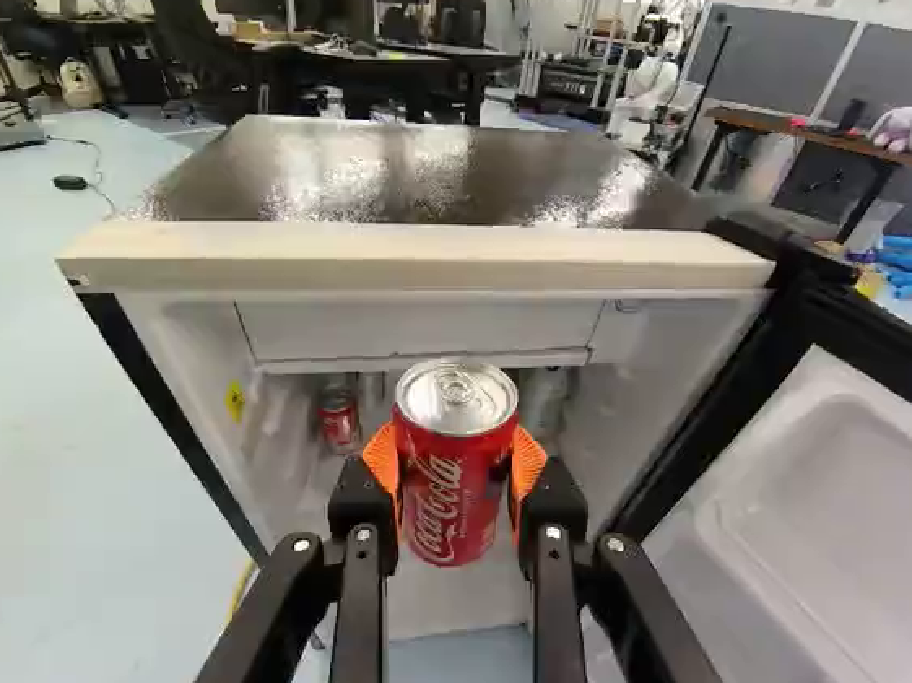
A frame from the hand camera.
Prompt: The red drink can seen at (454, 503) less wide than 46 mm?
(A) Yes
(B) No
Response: A

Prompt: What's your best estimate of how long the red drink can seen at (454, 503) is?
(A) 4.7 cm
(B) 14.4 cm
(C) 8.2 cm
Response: C

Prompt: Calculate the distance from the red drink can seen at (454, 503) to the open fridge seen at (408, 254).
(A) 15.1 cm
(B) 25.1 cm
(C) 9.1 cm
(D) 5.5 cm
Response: A

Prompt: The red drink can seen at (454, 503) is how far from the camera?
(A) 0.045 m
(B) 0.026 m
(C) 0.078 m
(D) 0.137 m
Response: D

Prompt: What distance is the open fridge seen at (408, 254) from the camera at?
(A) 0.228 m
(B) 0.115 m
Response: A

